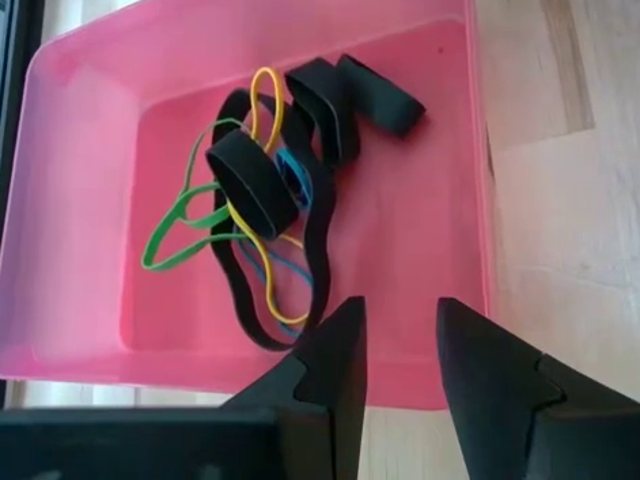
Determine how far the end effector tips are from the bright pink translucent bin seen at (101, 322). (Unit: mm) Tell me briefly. Around 236mm to the bright pink translucent bin.
